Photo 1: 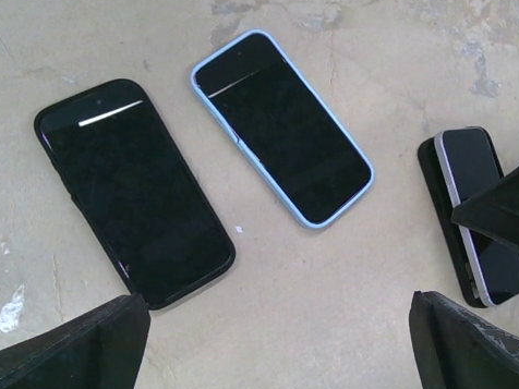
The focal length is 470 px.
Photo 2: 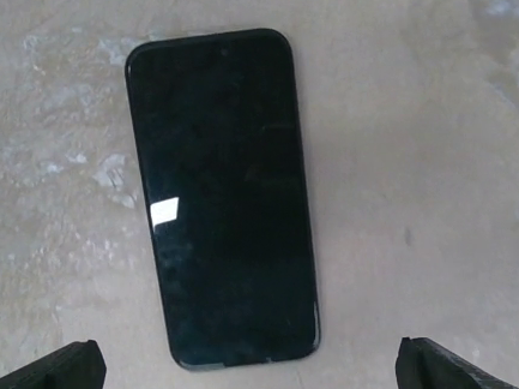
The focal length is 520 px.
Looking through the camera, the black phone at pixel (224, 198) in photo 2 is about 227 millimeters away.
